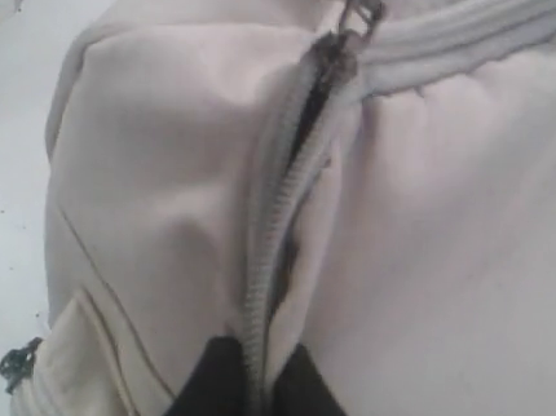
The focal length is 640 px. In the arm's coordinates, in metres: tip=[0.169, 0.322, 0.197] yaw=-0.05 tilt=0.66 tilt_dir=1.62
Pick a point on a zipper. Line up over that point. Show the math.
Zipper: at (285, 199)
Where the gripper would land: (278, 409)
Gap right in the image ≈ 0.006 m
Gap up in the image ≈ 0.033 m
Image right, in the arm's axes = (cos(yaw), sin(yaw)) = (cos(-0.05), sin(-0.05)) = (0.999, -0.050)
Image up, in the arm's axes = (-sin(yaw), cos(yaw)) = (0.050, 0.999)
Move = gap right × image right + gap up × image up = 0.006 × (0.999, -0.050) + 0.033 × (0.050, 0.999) = (0.008, 0.033) m
New position = tip + move = (0.169, 0.322) + (0.008, 0.033) = (0.177, 0.355) m
Distance to move = √(0.008² + 0.033²) = 0.034 m
Lined up before moving (within 0.02 m)? 0.034 ≥ 0.02, so no
